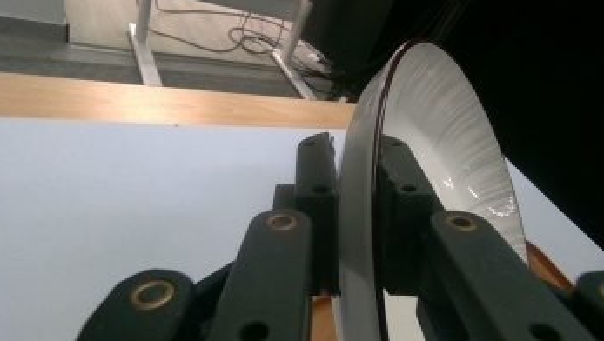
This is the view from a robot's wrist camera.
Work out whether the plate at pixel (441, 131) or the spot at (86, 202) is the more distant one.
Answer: The spot at (86, 202).
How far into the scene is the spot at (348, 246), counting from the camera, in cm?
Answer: Approximately 8.9 centimetres.
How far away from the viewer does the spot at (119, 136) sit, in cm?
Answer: Approximately 36.1 centimetres.
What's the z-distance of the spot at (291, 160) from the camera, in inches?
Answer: Approximately 17.0 inches.
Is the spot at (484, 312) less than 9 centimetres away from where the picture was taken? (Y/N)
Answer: Y.
